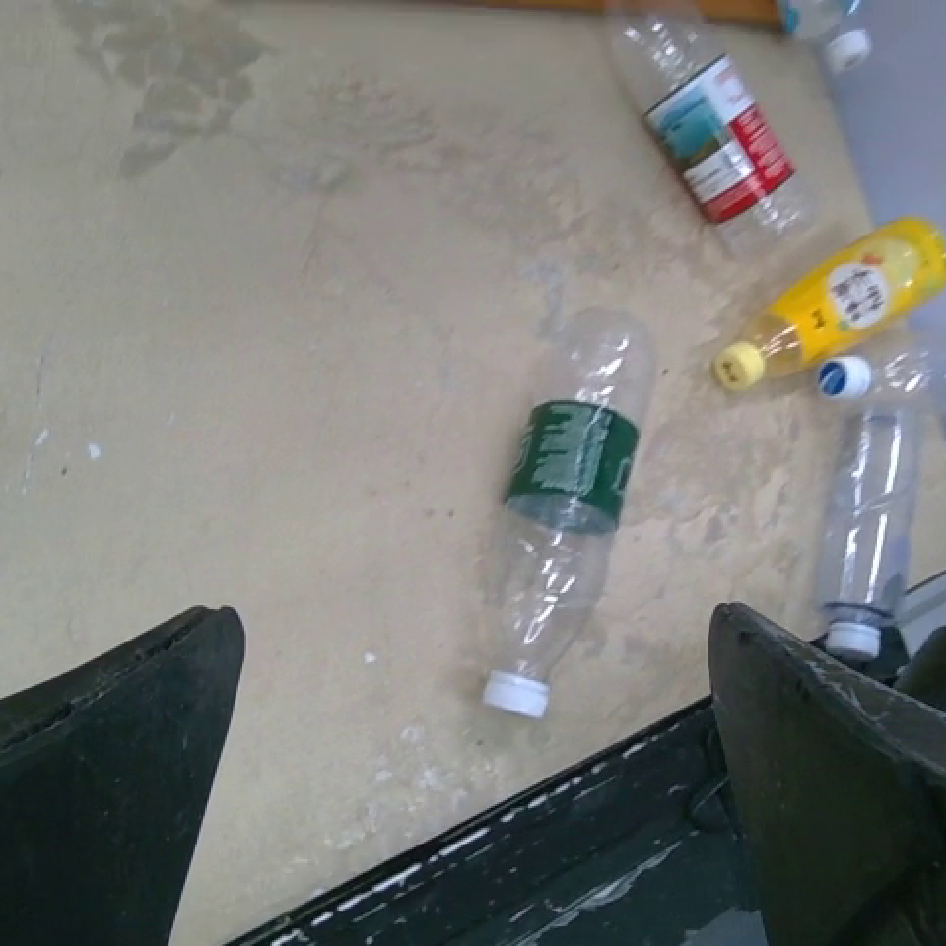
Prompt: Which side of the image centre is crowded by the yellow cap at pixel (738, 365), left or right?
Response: Right

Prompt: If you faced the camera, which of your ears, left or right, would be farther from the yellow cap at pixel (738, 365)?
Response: Right

